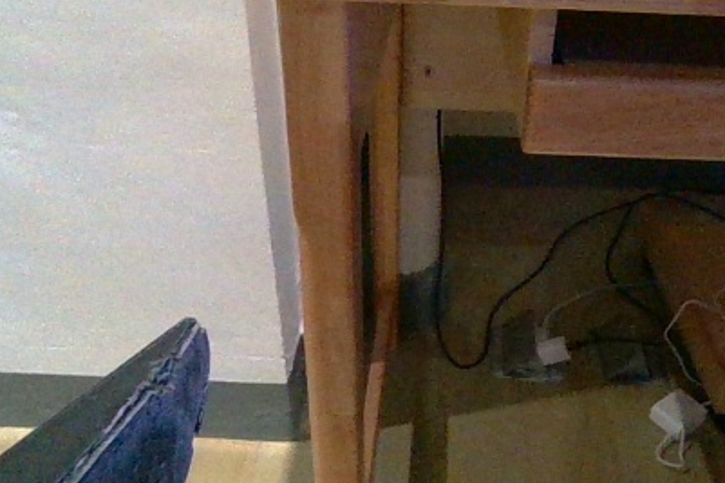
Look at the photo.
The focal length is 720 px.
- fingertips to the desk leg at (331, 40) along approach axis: 29.0 centimeters
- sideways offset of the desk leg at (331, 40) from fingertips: left by 5.9 centimeters
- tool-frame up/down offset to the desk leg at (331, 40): down by 4.7 centimeters
